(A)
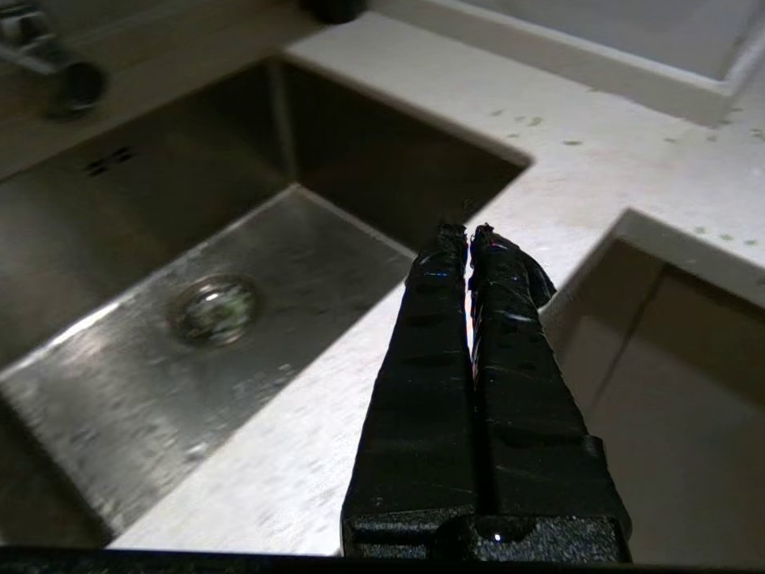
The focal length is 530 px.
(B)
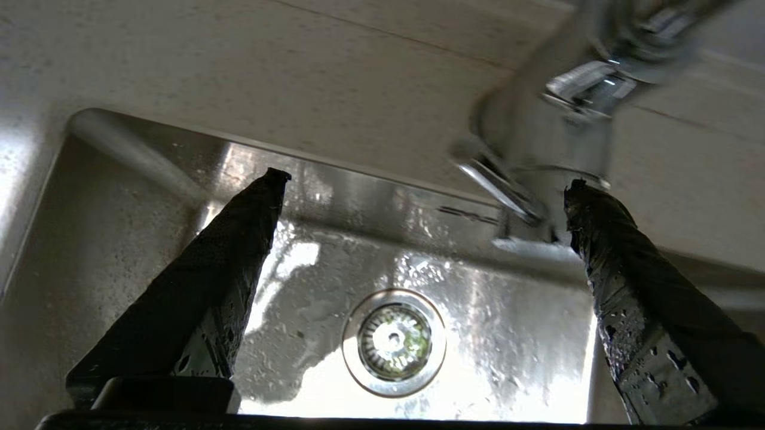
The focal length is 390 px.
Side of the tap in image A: left.
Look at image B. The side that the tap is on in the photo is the right.
